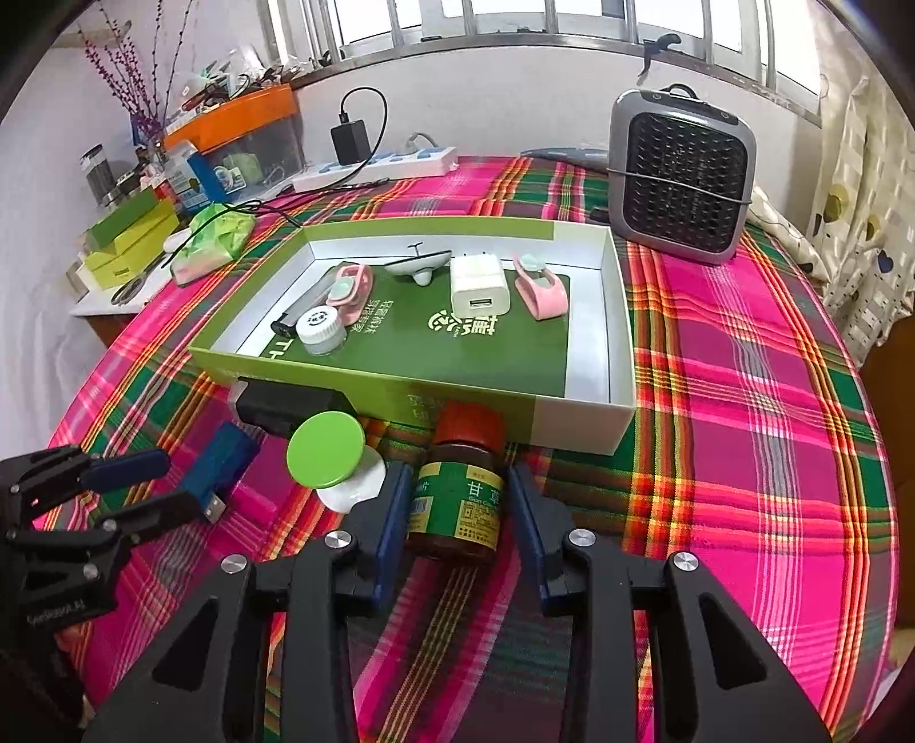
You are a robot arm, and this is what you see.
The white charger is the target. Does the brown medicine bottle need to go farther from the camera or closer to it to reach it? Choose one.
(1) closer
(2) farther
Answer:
2
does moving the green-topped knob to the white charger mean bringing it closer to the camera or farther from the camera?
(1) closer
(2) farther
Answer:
2
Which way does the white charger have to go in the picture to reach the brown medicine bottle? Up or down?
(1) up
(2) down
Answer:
2
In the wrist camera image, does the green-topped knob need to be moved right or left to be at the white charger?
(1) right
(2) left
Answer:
1
